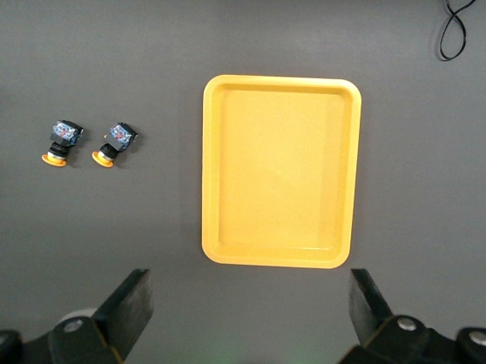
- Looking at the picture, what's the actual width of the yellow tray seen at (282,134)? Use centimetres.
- About 26.2 cm, judging by the image.
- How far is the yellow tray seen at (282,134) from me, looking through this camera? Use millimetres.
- It's 600 mm away.
